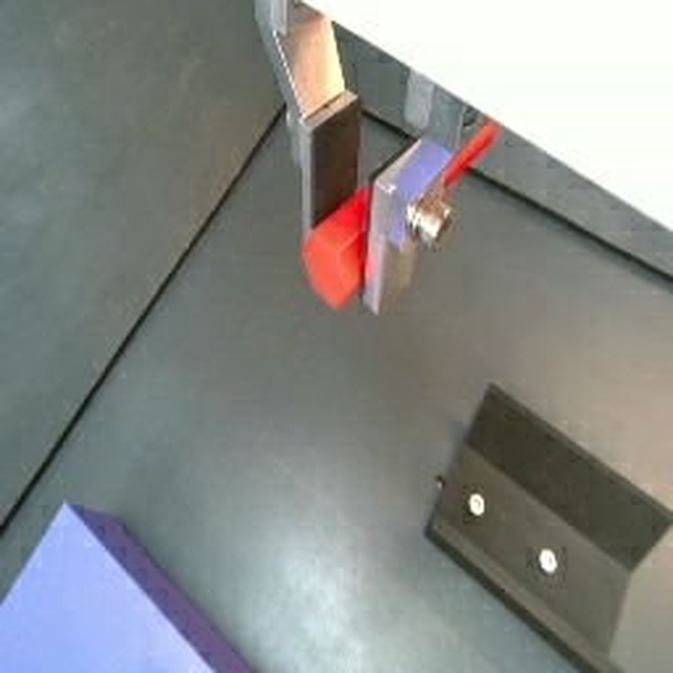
The distance between the camera and the point at (77, 456) comes out to 33.7 centimetres.
From the viewpoint of this photo, the point at (35, 356) is 32.2 centimetres away.
In this image, the depth of the point at (492, 587) is roughly 25.3 centimetres.
From the lens, the point at (153, 145) is about 35.8 centimetres away.
Measured from the camera, the point at (461, 335) is 33.4 centimetres away.
The vector from the point at (461, 335) to the point at (77, 456) has a length of 32.4 centimetres.
